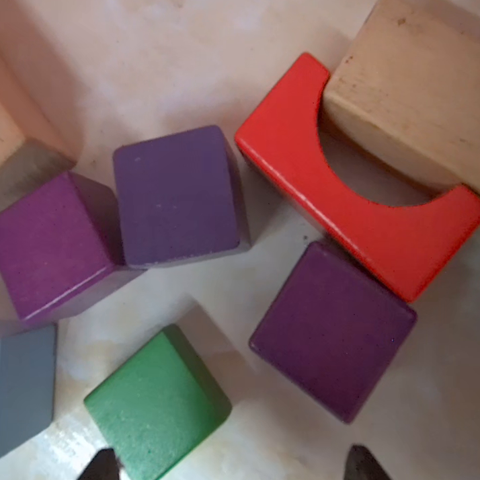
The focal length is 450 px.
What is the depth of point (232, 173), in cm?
12.1
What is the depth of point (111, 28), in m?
0.154
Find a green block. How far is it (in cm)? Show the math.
Pixel: (158, 405)
Opposite edges: (120, 366), (193, 449)
Size in the image = √((193 - 120)² + (449 - 366)²) = 111 px
Real size ≈ 2.9 cm
Distance from the camera = focal length · real size / size in the image = 450 · 2.9 / 111 = 11.8 cm
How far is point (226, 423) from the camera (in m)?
0.136
